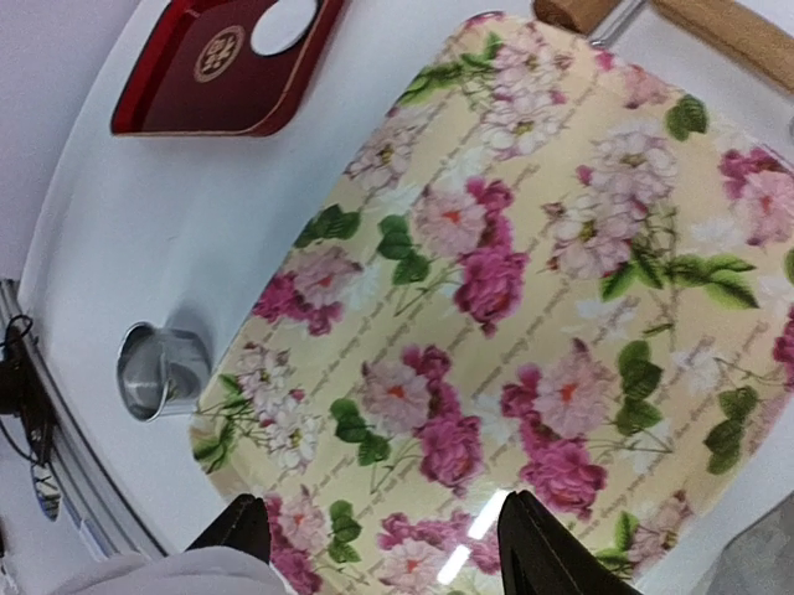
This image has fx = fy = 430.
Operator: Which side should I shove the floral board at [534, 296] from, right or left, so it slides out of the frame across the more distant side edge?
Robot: Right
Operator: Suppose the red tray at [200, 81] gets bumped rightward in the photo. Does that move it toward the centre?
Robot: Yes
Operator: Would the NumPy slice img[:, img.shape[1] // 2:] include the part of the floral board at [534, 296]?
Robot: Yes
